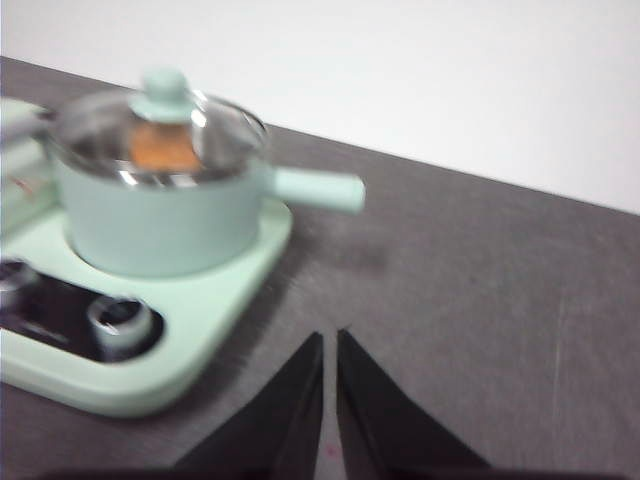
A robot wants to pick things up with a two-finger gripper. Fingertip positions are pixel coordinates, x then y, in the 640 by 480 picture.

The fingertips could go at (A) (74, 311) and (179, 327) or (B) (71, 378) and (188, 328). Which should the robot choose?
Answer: A

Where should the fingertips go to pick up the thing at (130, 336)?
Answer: [[70, 337], [169, 320]]

